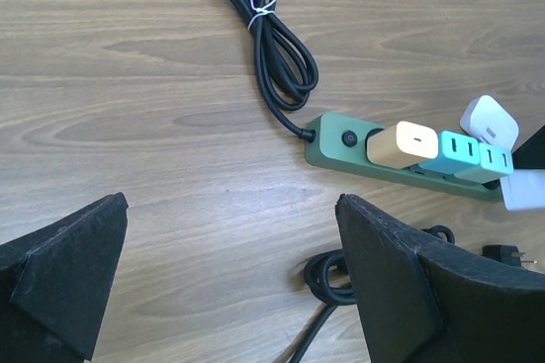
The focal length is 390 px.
Q: If I poke the right side of the white charger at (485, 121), as seen in the image, does it move closer to the green power strip?
A: yes
Q: Seen from the camera, in which direction would pushing the green power strip sideways first bring it nearer to the white charger: left or right?
A: right
